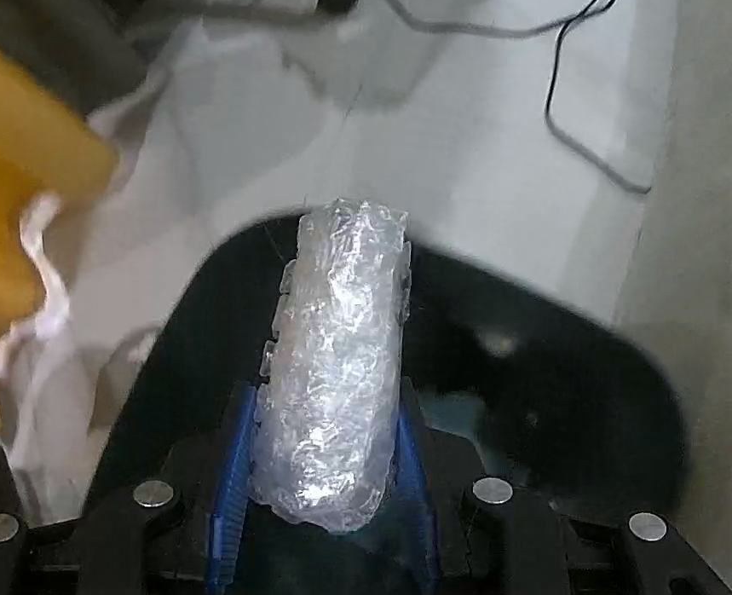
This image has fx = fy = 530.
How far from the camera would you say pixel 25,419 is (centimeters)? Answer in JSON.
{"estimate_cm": 54.1}
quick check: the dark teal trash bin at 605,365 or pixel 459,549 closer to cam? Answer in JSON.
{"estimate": "pixel 459,549"}
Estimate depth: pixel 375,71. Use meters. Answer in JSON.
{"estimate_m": 0.544}
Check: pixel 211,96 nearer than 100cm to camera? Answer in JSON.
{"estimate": true}
